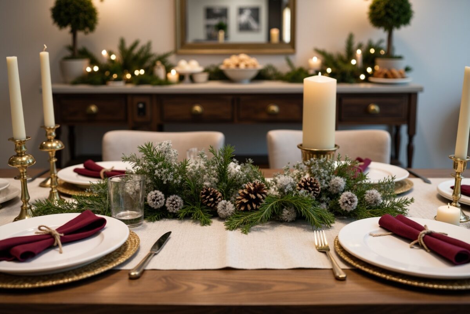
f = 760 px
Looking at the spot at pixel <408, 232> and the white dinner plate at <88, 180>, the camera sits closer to the spot at pixel <408, 232>.
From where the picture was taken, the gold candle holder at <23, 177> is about 162 centimetres away.
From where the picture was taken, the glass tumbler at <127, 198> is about 159 centimetres away.
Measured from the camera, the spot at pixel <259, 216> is 159 centimetres away.
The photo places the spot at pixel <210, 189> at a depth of 166 centimetres.
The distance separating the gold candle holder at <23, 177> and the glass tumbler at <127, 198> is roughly 23 centimetres.
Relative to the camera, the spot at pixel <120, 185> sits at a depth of 157 centimetres.
